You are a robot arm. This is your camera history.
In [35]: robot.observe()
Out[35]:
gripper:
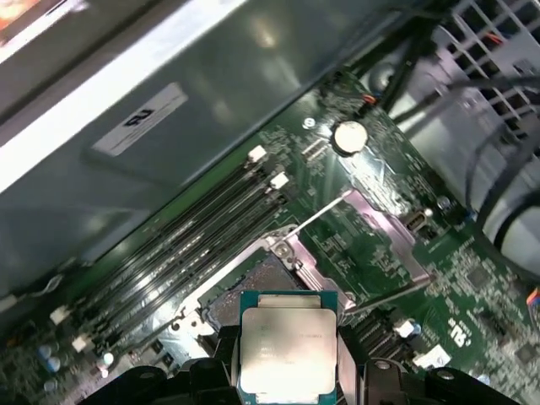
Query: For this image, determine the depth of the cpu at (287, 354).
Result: 149 mm
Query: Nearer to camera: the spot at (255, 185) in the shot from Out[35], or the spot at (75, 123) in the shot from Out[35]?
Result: the spot at (75, 123) in the shot from Out[35]
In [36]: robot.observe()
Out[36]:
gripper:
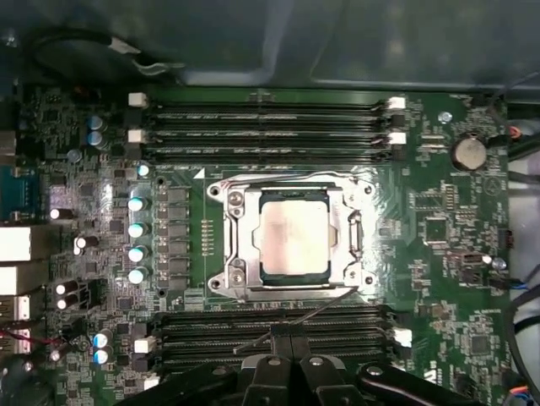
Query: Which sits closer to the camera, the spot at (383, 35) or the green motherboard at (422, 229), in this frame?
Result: the spot at (383, 35)
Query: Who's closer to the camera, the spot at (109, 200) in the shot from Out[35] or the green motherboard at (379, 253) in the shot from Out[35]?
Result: the spot at (109, 200) in the shot from Out[35]
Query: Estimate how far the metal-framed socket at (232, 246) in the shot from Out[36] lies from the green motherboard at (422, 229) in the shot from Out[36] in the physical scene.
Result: 120 mm
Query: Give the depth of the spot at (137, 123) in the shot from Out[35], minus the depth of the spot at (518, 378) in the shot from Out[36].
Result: -108 mm
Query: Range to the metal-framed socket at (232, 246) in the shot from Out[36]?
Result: 198 mm
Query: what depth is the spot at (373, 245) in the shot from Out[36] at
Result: 209 mm
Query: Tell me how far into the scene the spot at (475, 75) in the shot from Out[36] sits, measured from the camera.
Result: 194 mm
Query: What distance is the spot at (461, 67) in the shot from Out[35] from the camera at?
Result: 224 mm
